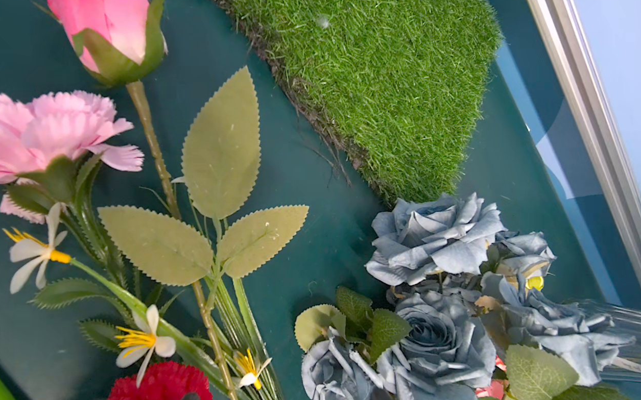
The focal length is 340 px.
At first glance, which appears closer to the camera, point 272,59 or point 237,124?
point 237,124

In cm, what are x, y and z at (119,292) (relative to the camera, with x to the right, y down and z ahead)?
(-9.2, 3.9, 14.7)

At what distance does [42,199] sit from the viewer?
141mm

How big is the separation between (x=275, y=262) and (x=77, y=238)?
11.7 cm

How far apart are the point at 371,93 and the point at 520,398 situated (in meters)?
0.221

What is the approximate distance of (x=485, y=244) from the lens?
23.8cm

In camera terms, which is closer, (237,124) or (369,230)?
(237,124)

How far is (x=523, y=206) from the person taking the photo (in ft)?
1.570

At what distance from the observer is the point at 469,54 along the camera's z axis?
0.394 metres

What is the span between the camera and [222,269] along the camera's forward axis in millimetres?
170

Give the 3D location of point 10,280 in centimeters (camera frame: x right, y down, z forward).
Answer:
(-13.9, 3.4, 14.0)

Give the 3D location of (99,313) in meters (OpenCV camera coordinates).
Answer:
(-0.111, 0.053, 0.161)

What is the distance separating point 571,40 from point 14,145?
19.11 inches

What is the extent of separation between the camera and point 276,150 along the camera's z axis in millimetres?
236

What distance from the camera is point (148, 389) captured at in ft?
0.493

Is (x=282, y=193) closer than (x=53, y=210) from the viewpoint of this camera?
No

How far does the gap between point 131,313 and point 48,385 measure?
46mm

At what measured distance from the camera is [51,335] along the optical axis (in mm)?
148

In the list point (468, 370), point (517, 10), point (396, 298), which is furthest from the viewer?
point (517, 10)

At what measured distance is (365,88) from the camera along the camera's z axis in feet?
0.930

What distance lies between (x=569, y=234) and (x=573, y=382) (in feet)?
1.406

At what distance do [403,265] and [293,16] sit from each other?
0.584ft

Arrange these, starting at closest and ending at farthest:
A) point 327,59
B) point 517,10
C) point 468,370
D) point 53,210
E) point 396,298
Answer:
point 53,210 < point 468,370 < point 327,59 < point 396,298 < point 517,10
